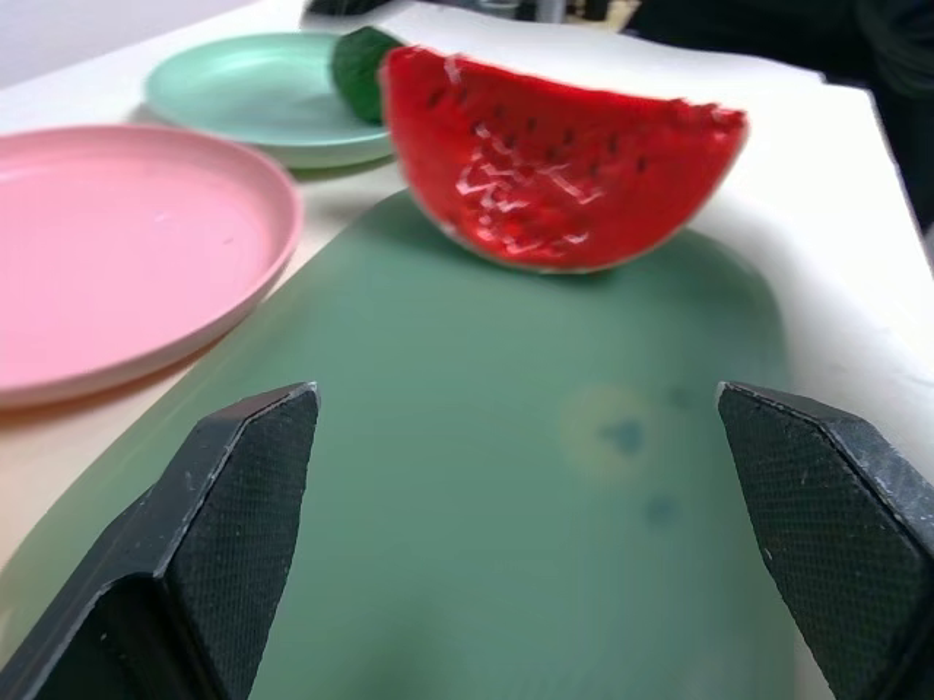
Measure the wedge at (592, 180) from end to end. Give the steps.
Physical size ≈ 13.8 cm
Edge pixels: (393, 142), (705, 202)
Size in the image = √((705 − 393)² + (202 − 142)²) = 318 px
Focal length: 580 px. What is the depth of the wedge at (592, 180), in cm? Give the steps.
Distance from the camera = focal length × physical size / size in the image = 580 × 13.8 / 318 = 25.2 cm
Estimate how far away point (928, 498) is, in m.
0.062
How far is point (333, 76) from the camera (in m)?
0.368
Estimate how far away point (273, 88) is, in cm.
40.8
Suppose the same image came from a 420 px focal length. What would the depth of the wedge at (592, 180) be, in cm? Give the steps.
Distance from the camera = focal length × physical size / size in the image = 420 × 13.8 / 318 = 18.2 cm
